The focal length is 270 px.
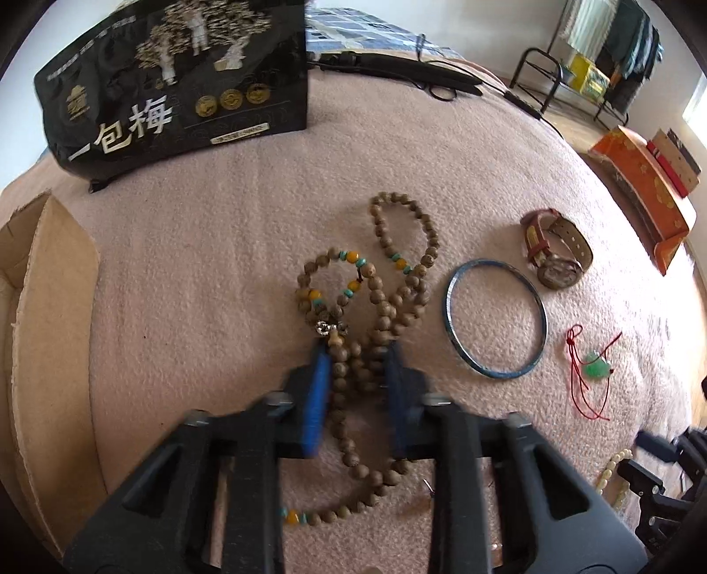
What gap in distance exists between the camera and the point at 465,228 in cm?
15.8

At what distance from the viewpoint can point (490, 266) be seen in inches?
5.79

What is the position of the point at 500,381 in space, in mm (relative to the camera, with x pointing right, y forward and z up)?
(74, 116, -52)

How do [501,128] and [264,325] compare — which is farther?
[501,128]

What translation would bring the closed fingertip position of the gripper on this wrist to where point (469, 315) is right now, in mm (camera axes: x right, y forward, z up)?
(60, 1, 16)

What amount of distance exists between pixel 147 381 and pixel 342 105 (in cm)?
26.3

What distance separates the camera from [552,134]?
0.273 metres

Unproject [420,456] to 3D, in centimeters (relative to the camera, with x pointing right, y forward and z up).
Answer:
(1.8, 6.2, -4.9)

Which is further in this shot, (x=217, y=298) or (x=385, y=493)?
(x=217, y=298)

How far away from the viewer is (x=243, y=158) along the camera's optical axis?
0.174 m

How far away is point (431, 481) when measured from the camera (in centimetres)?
9.3

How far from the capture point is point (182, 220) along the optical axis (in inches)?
5.67

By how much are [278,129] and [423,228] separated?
13.9cm

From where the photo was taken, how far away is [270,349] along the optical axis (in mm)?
115

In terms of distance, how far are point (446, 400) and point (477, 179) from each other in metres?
0.170

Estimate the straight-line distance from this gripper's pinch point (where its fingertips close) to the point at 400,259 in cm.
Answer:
5.1

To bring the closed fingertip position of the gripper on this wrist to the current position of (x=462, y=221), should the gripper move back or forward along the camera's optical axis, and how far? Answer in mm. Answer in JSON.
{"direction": "forward", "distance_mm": 30}

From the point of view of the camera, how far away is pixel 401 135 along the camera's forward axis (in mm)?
201

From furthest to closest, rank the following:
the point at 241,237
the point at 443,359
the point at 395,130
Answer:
the point at 395,130 > the point at 241,237 > the point at 443,359

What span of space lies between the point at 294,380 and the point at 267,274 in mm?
62

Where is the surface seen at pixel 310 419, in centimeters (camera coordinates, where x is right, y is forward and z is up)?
(-1.3, 7.1, -4.1)

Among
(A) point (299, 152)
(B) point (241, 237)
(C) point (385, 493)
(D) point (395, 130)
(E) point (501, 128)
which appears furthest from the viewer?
(E) point (501, 128)

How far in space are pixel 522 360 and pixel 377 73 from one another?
0.333 meters

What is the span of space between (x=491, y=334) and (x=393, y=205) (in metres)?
0.093

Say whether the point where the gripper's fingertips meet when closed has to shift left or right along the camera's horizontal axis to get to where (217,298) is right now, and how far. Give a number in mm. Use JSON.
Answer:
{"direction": "left", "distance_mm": 68}

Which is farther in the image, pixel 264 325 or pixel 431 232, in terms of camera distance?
pixel 431 232

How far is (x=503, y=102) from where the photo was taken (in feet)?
0.951
